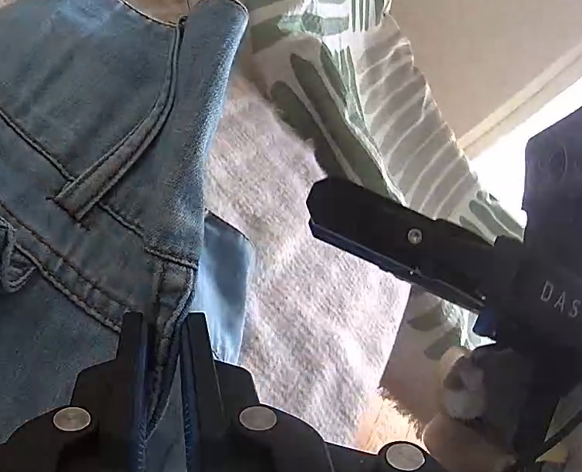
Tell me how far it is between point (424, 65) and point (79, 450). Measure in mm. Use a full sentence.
The vector from point (424, 65) to point (79, 450) has a length of 1352 mm.
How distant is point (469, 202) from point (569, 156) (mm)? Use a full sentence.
The estimated distance from point (469, 202) to point (569, 156) is 780 mm.
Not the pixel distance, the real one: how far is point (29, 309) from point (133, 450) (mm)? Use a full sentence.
The distance separating point (29, 309) and point (133, 450) is roughly 93 mm.
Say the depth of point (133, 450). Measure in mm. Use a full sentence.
The camera depth at point (133, 450) is 71 mm.
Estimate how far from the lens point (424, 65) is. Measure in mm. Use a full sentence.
Relative to the camera, point (424, 65) sits at a depth of 1248 mm.
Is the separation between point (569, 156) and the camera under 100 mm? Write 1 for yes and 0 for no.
0
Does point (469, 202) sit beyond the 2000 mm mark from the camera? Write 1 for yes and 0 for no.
0
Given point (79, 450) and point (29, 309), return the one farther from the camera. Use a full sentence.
Ranking point (79, 450) and point (29, 309) by depth, the farther comes out as point (29, 309).
